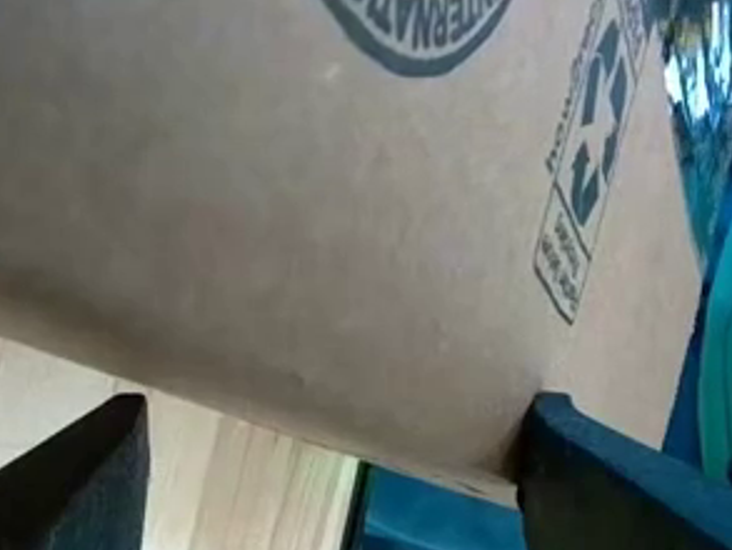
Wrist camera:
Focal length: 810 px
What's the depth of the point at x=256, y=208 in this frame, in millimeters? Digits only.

59

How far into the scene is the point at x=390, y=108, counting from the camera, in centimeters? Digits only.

7.1

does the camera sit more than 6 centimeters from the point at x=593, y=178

Yes.

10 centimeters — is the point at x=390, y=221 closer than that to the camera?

Yes.

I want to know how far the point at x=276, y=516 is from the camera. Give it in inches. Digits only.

8.8

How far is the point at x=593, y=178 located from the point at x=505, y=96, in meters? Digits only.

0.030

